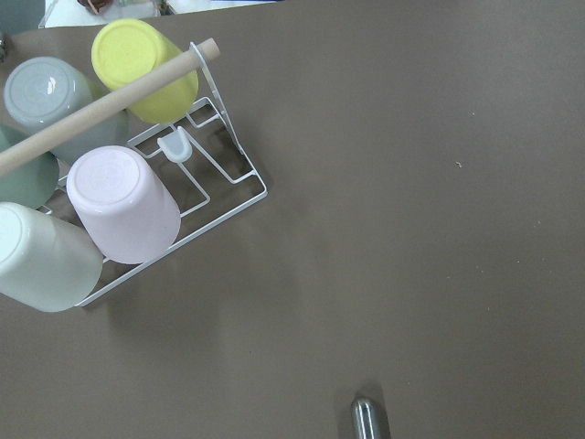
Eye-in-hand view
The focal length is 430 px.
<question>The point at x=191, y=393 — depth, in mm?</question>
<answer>412</answer>
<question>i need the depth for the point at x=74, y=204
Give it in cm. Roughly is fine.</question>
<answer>29</answer>
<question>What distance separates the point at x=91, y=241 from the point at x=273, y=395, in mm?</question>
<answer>219</answer>
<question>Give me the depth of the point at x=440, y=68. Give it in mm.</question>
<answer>489</answer>
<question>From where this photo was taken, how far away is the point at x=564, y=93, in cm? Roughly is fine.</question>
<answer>48</answer>
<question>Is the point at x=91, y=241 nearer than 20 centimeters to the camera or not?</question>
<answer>no</answer>
